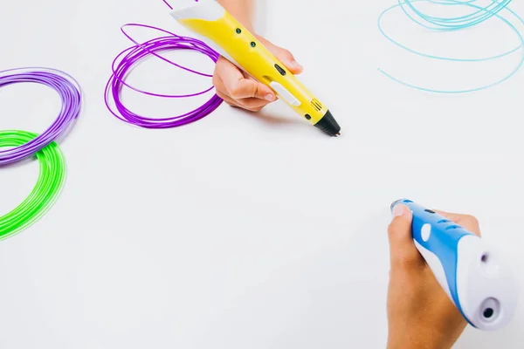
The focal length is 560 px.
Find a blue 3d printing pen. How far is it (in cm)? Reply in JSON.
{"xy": [465, 269], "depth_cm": 44.4}
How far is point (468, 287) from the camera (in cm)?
43.9
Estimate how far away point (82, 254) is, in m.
0.658
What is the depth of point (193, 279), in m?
0.627
